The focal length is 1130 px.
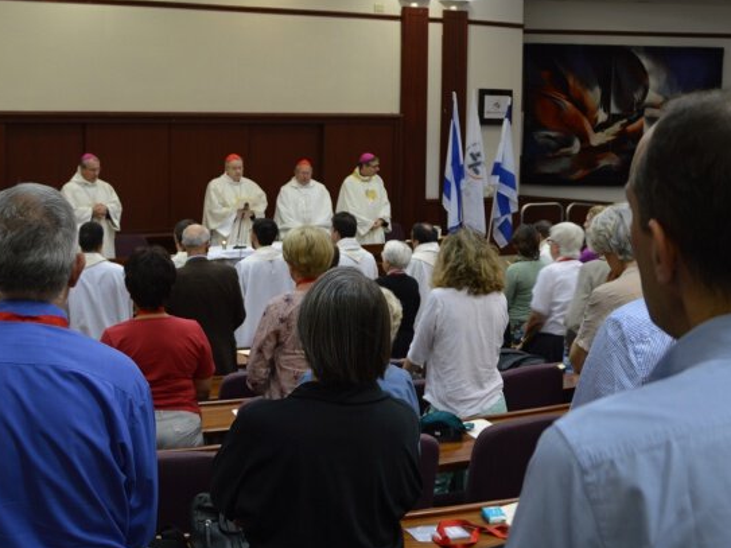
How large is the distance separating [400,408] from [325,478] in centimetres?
28

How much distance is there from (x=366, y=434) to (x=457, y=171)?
34.3 ft

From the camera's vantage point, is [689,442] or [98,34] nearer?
[689,442]

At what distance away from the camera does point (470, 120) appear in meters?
14.8

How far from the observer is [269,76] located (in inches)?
544

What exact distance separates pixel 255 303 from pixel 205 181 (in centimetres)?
496

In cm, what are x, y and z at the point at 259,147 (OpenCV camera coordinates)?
(-132, -157, 1387)

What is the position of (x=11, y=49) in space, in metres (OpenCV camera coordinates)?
(-3.90, -2.47, 12.19)

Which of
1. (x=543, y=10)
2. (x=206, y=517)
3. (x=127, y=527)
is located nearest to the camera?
(x=127, y=527)

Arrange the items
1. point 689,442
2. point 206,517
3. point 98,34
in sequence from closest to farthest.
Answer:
point 689,442 < point 206,517 < point 98,34

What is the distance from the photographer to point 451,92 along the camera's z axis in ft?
49.0

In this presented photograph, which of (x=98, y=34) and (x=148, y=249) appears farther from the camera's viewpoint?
(x=98, y=34)

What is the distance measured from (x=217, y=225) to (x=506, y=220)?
3345 mm

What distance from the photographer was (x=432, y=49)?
48.8 feet

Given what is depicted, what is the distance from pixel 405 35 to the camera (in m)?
14.6

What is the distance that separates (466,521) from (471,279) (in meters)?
1.78

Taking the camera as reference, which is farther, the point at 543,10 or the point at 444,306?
the point at 543,10

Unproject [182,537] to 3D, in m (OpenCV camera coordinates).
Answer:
(-0.51, 0.74, 3.22)

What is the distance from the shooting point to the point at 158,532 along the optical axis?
11.5ft

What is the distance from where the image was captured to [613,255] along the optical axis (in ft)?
14.7

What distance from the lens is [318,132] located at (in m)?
14.3

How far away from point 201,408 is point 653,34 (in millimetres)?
13711

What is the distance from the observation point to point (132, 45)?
42.3 feet
